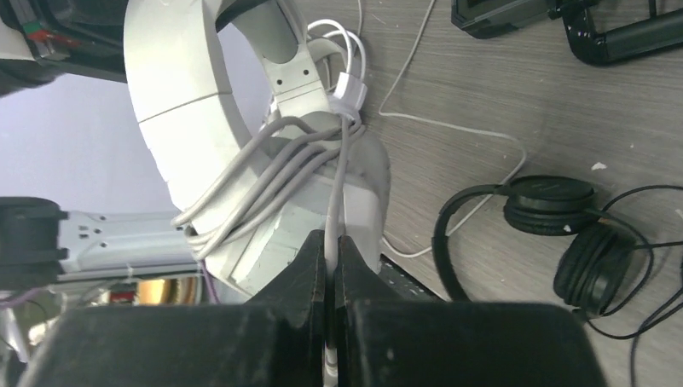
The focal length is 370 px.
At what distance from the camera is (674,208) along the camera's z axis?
27.4cm

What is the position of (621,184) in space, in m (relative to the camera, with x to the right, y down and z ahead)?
(0.228, -0.007, 0.299)

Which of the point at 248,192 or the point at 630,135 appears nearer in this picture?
the point at 248,192

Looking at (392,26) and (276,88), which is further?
(392,26)

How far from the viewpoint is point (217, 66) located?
14.2cm

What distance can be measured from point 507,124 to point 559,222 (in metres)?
0.130

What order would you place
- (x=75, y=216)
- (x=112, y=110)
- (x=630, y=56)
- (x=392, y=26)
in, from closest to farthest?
(x=630, y=56) < (x=75, y=216) < (x=392, y=26) < (x=112, y=110)

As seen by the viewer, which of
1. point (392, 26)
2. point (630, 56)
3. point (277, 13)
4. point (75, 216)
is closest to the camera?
point (277, 13)

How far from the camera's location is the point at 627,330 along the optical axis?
291 mm

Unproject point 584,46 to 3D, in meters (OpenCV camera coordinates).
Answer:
(0.199, -0.120, 0.302)

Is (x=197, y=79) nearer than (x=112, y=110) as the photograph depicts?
Yes

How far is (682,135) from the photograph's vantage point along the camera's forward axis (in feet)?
0.895

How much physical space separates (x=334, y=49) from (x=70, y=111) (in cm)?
46.5

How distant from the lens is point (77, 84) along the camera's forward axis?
0.618 m

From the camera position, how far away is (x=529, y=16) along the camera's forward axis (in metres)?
0.338

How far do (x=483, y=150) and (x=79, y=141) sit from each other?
0.670 metres

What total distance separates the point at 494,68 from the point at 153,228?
441 millimetres

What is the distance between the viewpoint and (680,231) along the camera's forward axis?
0.270 metres

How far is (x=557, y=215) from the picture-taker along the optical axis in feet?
0.932

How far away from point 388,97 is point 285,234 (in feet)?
1.286

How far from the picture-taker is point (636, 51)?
0.924ft

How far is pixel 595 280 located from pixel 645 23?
0.194m

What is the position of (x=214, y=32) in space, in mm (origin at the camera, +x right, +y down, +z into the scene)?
(-50, -63, 145)
